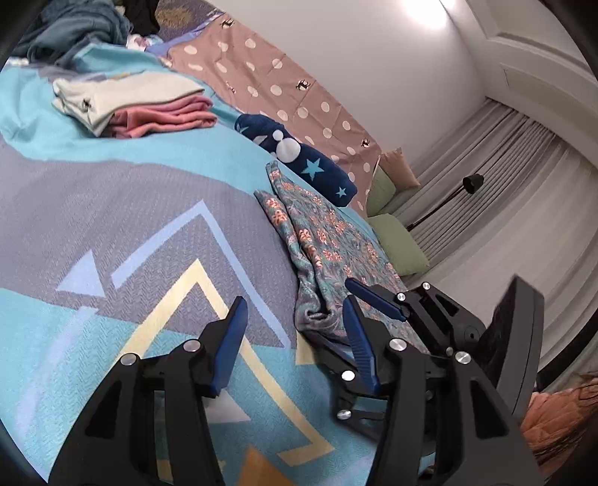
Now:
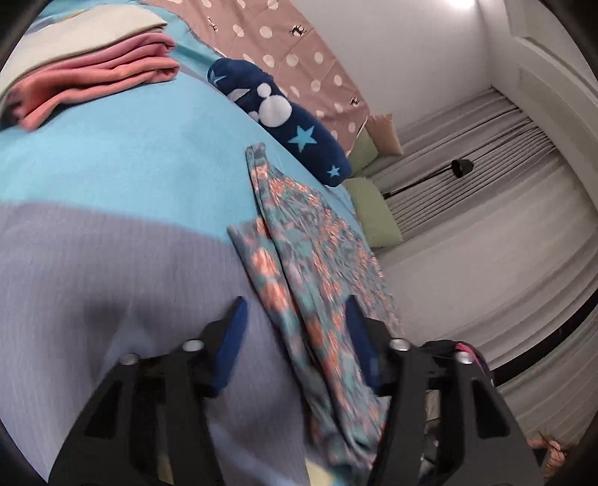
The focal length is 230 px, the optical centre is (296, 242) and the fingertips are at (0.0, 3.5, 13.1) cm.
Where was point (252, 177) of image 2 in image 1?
[270, 176]
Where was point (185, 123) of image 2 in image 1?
[227, 149]
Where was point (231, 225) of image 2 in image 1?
[255, 190]
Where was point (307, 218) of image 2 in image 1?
[310, 207]
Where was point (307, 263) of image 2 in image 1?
[310, 228]
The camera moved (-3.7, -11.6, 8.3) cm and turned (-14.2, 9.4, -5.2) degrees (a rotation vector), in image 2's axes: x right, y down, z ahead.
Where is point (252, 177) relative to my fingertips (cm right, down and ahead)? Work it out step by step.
Match in image 1: (270, 176)
Lens distortion: small
Corrected for the turn = (270, 176) rotated by (14.2, -9.4, 5.2) degrees = (235, 100)
Shift in y = 100 - 177 = -77 px
Pixels from centre = 100 - 242 = -142 px
Depth = (focal length * move down - pixels from centre * move ahead) / shift = (230 * (-11.6) - (-142) * 8.3) / (-77) = (-2668 - (-1178.6)) / (-77) = -1489.4 / (-77) = 19.3 cm
Right of the camera ~ -3.9 cm
Down from the camera ~ -5.8 cm
Offset = (right, down, depth) - fingertips = (-3.9, -5.8, 19.3) - (0.0, 3.5, 13.1) = (-3.9, -9.3, 6.2) cm
Between the fingers? no
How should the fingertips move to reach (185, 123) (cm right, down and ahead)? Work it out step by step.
Match in image 1: (227, 149)
Lens distortion: noticeable, but triangulation still works here
Corrected for the turn = (227, 149) rotated by (14.2, -9.4, 5.2) degrees = (182, 54)
Shift in y = 54 - 123 = -69 px
Pixels from centre = 54 - 242 = -188 px
Depth = (focal length * move down - pixels from centre * move ahead) / shift = (230 * (-11.6) - (-188) * 8.3) / (-69) = (-2668 - (-1560.4)) / (-69) = -1107.6 / (-69) = 16.1 cm
Right of the camera ~ -9.5 cm
Down from the camera ~ -10.2 cm
Offset = (right, down, depth) - fingertips = (-9.5, -10.2, 16.1) - (0.0, 3.5, 13.1) = (-9.5, -13.7, 3.0) cm
Between the fingers? no
